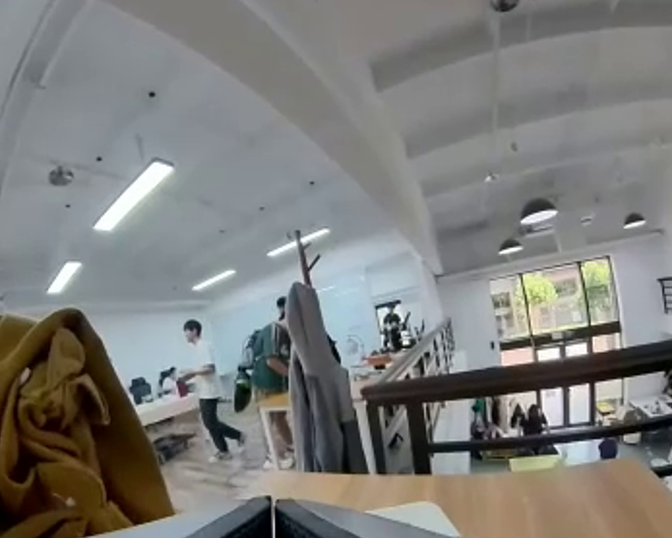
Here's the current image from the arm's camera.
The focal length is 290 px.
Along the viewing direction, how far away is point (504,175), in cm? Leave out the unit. 535.3
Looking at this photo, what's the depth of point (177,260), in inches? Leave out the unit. 231.7
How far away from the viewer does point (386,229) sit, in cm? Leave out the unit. 592.3
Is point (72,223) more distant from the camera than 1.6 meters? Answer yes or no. yes
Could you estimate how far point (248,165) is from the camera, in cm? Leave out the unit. 390.9
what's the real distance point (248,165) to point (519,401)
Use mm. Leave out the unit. 7444
